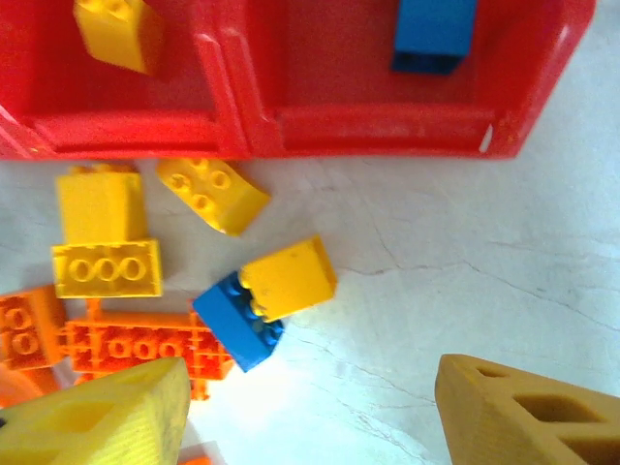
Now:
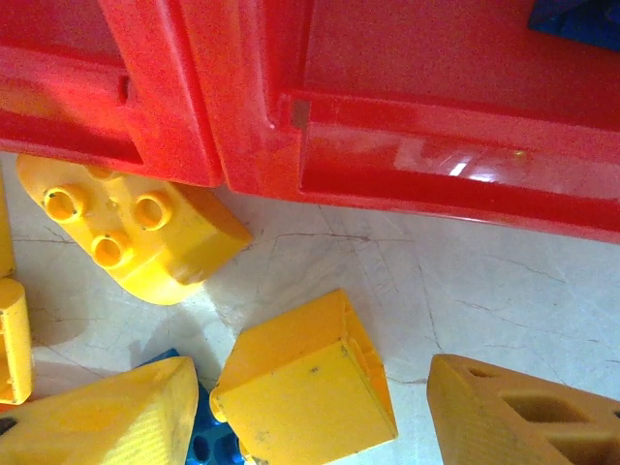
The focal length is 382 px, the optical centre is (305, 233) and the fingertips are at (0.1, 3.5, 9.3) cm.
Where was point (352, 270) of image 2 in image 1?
[327, 208]
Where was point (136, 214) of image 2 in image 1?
[213, 181]
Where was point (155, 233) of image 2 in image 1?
[223, 191]
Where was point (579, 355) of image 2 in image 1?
[468, 241]
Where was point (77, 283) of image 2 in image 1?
[183, 237]
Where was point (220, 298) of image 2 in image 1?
[259, 236]
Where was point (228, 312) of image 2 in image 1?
[263, 244]
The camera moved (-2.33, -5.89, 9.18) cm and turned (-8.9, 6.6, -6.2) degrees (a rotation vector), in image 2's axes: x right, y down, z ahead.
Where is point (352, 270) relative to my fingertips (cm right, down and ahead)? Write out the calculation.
Match in image 1: (327, 208)
Lens distortion: small
With the camera's turn undone = (327, 208) rotated by (8.9, -6.6, 6.2) degrees = (289, 148)
Shift in y = 148 − 270 = -122 px
Pixels from centre = 148 − 233 = -85 px
Depth = (focal length × move down − pixels from centre × move ahead) ÷ shift = (382 × (-5.89) − (-85) × 9.18) ÷ (-122) = (-2249.98 − (-780.3)) ÷ (-122) = -1469.68 ÷ (-122) = 12.0 cm
Right of the camera = (x − centre x) × depth ÷ focal length = (352 − 305) × 12.0 ÷ 382 = 1.5 cm
Down from the camera = (y − centre y) × depth ÷ focal length = (270 − 233) × 12.0 ÷ 382 = 1.2 cm
From the fingertips = (right, down, depth) − fingertips = (1.5, 1.2, 12.0) − (0.1, 3.5, 9.3) = (1.4, -2.3, 2.7) cm
Between the fingers? no
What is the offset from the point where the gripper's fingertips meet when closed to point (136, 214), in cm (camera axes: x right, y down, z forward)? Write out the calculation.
Match in image 1: (213, 181)
Lens distortion: small
With the camera's turn undone = (213, 181) rotated by (8.9, -6.6, 6.2) degrees = (171, 103)
Shift in y = 103 − 214 = -111 px
Pixels from centre = 103 − 233 = -130 px
Depth = (focal length × move down − pixels from centre × move ahead) ÷ shift = (382 × (-5.89) − (-130) × 9.18) ÷ (-111) = (-2249.98 − (-1193.4)) ÷ (-111) = -1056.58 ÷ (-111) = 9.5 cm
Right of the camera = (x − centre x) × depth ÷ focal length = (136 − 305) × 9.5 ÷ 382 = -4.2 cm
Down from the camera = (y − centre y) × depth ÷ focal length = (214 − 233) × 9.5 ÷ 382 = -0.5 cm
From the fingertips = (right, down, depth) − fingertips = (-4.2, -0.5, 9.5) − (0.1, 3.5, 9.3) = (-4.3, -4.0, 0.2) cm
Between the fingers? no
